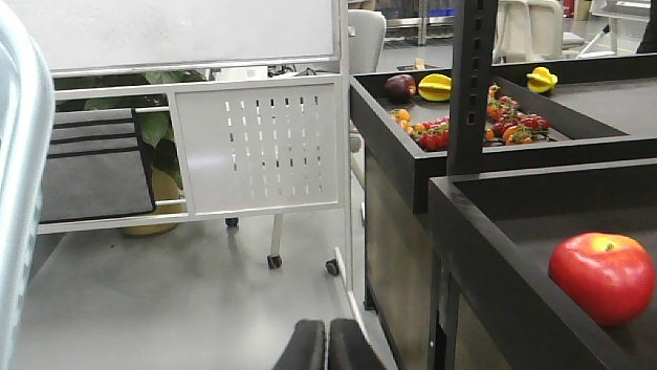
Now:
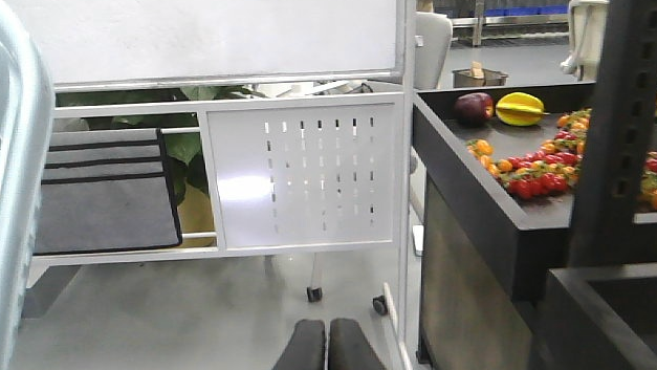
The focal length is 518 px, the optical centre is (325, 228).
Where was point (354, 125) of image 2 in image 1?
[301, 102]
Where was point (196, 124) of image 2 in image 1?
[166, 103]
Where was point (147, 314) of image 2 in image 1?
[121, 286]
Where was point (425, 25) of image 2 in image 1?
[361, 20]
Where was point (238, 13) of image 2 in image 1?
[199, 8]
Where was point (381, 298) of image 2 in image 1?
[334, 261]
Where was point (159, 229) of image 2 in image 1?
[135, 197]
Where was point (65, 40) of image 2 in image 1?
[51, 32]
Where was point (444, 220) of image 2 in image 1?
[378, 179]
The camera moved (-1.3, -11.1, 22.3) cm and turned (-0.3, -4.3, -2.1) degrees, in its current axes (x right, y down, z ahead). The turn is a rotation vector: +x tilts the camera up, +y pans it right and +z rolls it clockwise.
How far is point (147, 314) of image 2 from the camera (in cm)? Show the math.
In image 1: (121, 286)
Lens distortion: small
Corrected for the turn = (121, 286) rotated by (0.3, 4.3, 2.1) degrees = (163, 275)
Disparity in y = 275 - 314 = -39 px
Pixels from centre = 275 - 228 = 47 px
Depth = (focal length * move down - pixels from centre * move ahead) / disparity = (518 * (-11.1) - 47 * 22.3) / (-39) = (-5749.8 - 1048.1) / (-39) = -6797.9 / (-39) = 174.3 cm
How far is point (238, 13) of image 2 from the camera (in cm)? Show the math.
In image 1: (199, 8)
Lens distortion: small
Corrected for the turn = (199, 8) rotated by (0.3, 4.3, 2.1) degrees = (247, 4)
Disparity in x = 247 - 238 = 9 px, too small to triangulate
Estimated depth: about 104.6 cm
